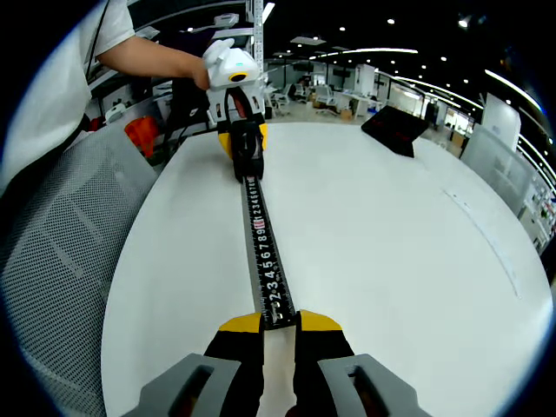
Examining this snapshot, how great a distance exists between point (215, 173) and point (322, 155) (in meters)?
0.209

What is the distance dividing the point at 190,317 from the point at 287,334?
3.17 inches

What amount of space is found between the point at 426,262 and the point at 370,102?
16.086ft

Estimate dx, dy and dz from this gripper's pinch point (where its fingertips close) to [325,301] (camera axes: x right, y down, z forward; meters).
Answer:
(0.034, 0.006, 0.015)

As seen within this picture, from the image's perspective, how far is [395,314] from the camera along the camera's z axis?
124 mm

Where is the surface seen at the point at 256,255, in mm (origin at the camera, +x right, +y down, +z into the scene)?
(-21, 31, 162)

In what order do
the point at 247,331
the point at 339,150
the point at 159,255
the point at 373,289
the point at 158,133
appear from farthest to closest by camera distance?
1. the point at 158,133
2. the point at 339,150
3. the point at 159,255
4. the point at 373,289
5. the point at 247,331

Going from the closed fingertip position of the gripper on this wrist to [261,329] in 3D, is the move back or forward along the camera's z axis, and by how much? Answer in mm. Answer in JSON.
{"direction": "back", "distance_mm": 44}

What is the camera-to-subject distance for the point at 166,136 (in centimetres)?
87.6

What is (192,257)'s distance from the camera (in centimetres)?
17.1

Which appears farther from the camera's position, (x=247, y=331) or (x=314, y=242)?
(x=314, y=242)

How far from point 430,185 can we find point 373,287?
304 millimetres

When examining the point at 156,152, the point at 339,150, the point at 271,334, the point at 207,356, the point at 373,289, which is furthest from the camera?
the point at 156,152

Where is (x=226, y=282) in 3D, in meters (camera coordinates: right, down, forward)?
(-0.048, 0.055, 0.152)

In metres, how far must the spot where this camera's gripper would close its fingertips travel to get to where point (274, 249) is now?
0.055

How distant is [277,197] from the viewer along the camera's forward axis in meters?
0.241

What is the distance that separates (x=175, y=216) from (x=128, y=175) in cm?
15.3

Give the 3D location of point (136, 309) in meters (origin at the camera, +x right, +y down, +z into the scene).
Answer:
(-0.137, 0.085, 0.121)

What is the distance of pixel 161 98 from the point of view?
90.1 centimetres

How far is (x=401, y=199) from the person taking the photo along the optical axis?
0.246 meters

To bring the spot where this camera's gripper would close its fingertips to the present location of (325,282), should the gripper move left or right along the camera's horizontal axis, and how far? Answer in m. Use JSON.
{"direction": "right", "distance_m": 0.036}

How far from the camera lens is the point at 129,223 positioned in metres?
0.223

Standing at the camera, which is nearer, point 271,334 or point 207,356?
point 207,356

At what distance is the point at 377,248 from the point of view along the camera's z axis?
7.04 inches

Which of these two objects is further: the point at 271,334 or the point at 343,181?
the point at 343,181

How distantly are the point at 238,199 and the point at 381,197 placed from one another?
0.209 m

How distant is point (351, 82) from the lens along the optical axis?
4.066m
